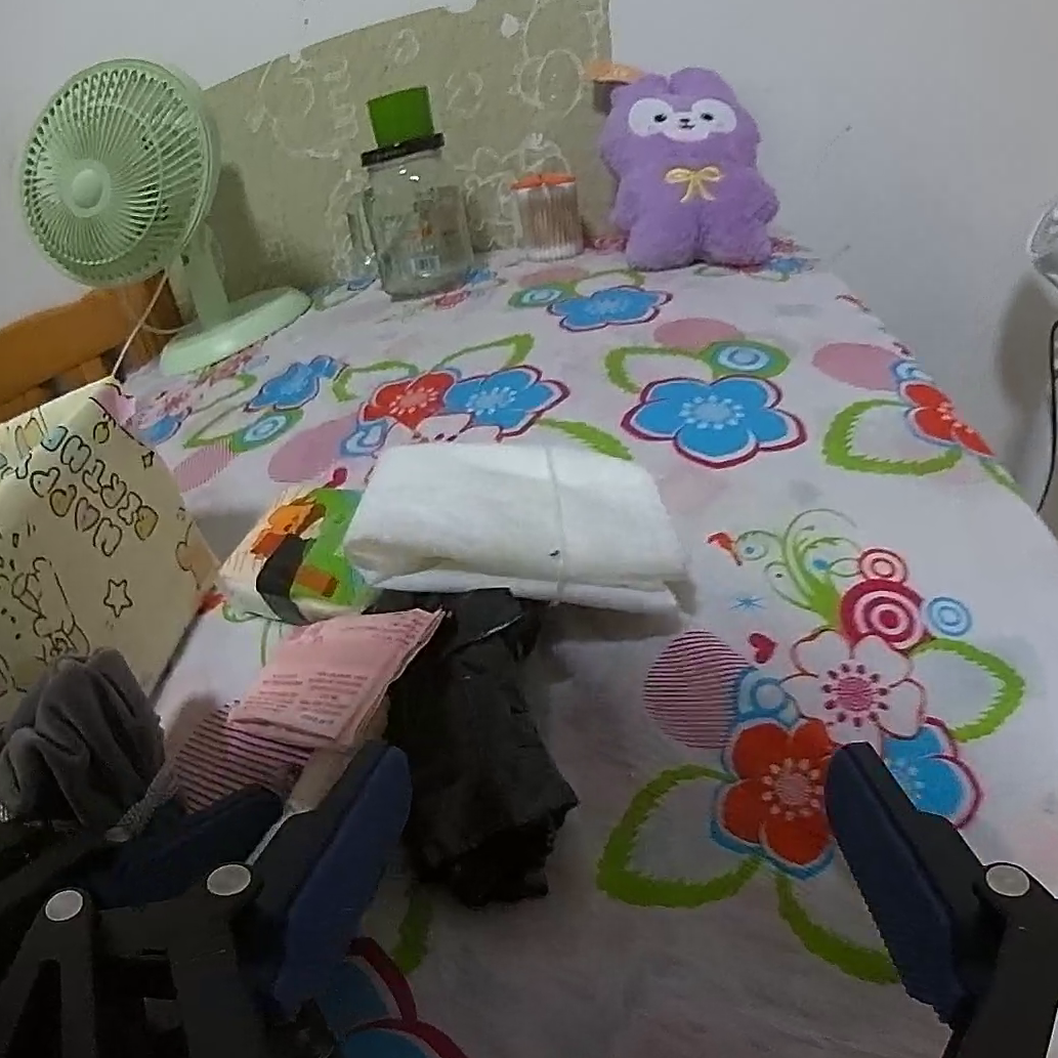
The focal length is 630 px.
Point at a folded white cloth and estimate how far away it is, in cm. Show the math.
Location: (520, 527)
Edges: (358, 505), (676, 536)
Apparent size = √((676 - 358)² + (536 - 505)²) = 320 px
True size ≈ 8.5 cm
Depth = focal length × true size / apparent size = 630 × 8.5 / 320 = 16.7 cm
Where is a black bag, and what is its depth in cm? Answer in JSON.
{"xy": [479, 753], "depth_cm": 12.9}
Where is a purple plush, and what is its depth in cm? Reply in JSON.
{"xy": [689, 169], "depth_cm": 41.8}
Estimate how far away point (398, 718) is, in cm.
13.5
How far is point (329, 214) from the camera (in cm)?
53.9
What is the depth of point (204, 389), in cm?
41.3
